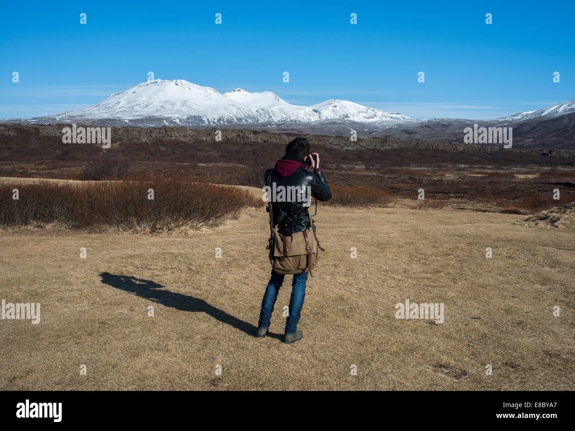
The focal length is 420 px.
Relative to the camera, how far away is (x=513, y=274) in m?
6.84

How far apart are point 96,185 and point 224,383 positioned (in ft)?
33.2

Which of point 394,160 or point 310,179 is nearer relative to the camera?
point 310,179

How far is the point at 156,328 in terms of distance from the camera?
14.6 ft

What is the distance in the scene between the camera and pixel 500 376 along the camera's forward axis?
3.51 m

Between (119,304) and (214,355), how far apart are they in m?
2.02

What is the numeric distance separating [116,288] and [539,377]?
202 inches

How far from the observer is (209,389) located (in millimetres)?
3251

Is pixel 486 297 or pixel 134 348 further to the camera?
pixel 486 297

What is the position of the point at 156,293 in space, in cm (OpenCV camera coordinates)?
(-182, 108, 576)

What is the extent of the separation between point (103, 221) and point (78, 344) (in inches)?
273

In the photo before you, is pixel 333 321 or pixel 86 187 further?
pixel 86 187

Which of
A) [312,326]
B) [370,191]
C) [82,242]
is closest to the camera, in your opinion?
[312,326]

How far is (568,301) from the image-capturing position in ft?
18.2

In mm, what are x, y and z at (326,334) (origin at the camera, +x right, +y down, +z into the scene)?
(409, 1248, 4360)

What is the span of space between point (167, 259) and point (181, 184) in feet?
14.3

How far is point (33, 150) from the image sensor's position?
4481 centimetres

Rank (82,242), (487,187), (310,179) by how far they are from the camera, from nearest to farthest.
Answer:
(310,179)
(82,242)
(487,187)

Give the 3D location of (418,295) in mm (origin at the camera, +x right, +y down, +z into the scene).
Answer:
(1841, 1121, 5848)

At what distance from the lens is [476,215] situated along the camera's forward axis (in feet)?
51.1

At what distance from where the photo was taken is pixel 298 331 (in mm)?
4176

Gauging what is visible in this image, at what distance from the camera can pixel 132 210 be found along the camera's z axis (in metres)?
10.5

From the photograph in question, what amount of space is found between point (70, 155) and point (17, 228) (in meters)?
35.0
